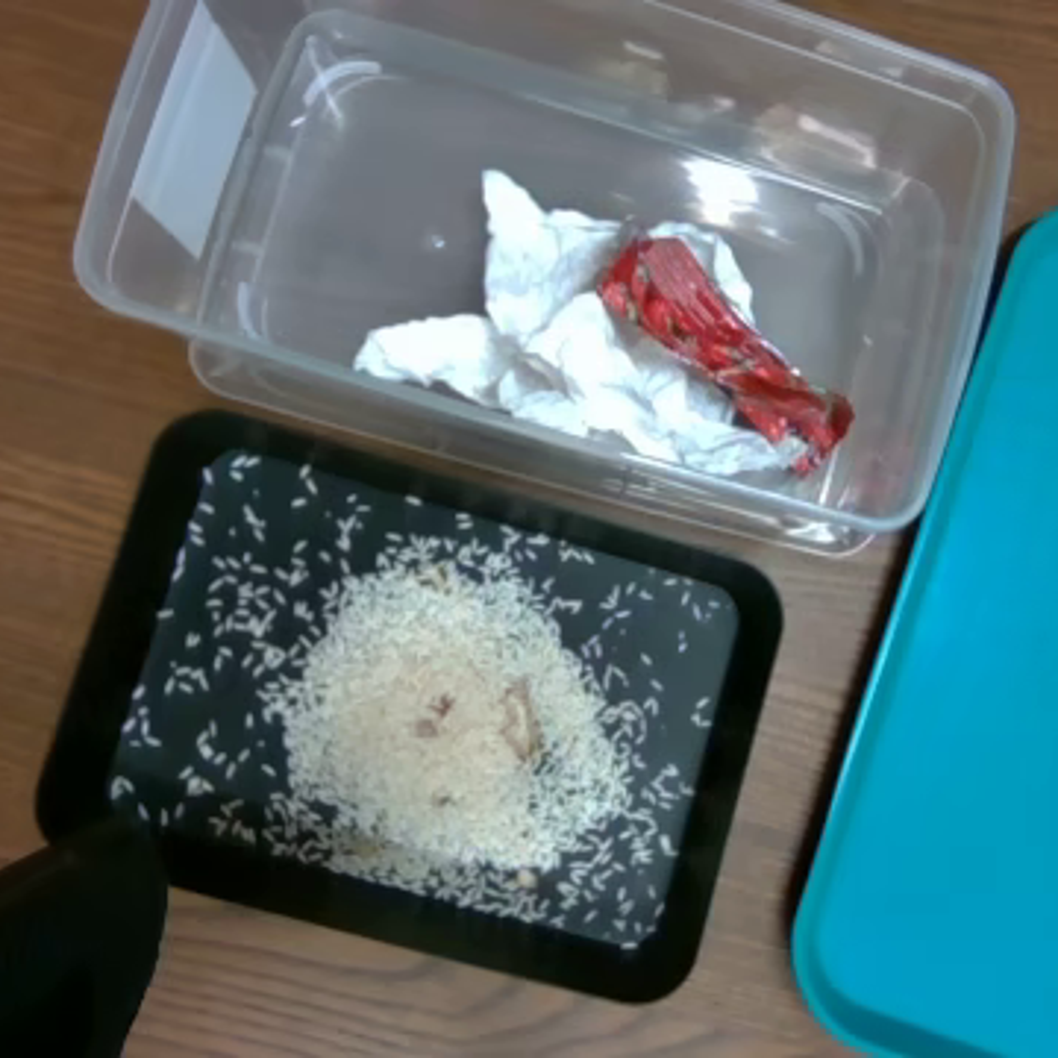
### Guess the length of the black tray at pixel <565, 953>.
28.7cm

### Would the black tray at pixel <565, 953> make it through a 50cm-wide passage? Return a boolean.
True

